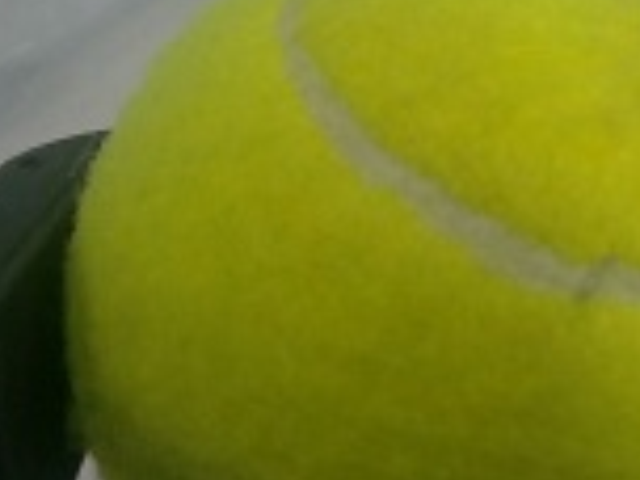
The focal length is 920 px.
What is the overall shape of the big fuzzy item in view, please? Round, like a sphere
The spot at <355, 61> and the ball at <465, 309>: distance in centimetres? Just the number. 2.1
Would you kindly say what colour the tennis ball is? The tennis ball is bright yellow-green.
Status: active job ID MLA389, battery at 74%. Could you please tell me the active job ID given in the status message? The active job ID is MLA389.
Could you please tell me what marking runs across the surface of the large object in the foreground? A pale, curved seam line
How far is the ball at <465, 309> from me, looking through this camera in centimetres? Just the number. 6.3
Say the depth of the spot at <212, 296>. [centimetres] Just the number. 6.9
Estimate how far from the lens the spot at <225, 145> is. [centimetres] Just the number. 7.2
